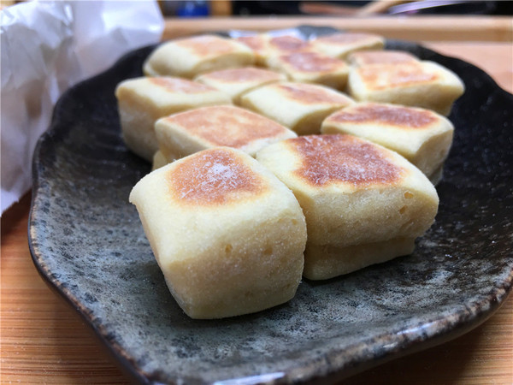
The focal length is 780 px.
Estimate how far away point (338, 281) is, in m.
0.182
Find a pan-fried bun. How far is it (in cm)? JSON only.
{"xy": [352, 199], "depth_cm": 17.3}
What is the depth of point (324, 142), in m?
0.194
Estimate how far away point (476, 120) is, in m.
0.250
